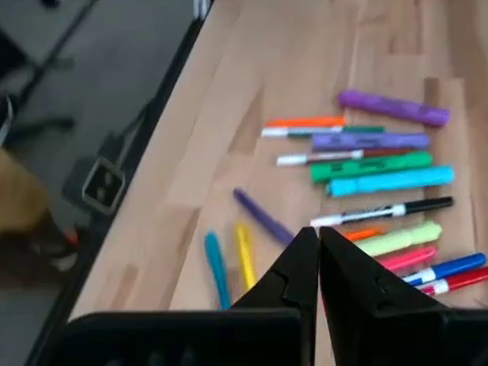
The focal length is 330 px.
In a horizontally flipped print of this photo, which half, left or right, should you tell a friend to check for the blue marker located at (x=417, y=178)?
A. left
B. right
A.
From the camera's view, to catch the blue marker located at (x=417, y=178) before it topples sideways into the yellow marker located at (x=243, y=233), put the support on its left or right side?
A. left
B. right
A.
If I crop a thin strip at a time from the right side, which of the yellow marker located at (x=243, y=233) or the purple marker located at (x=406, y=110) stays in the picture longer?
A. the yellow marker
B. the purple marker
A.
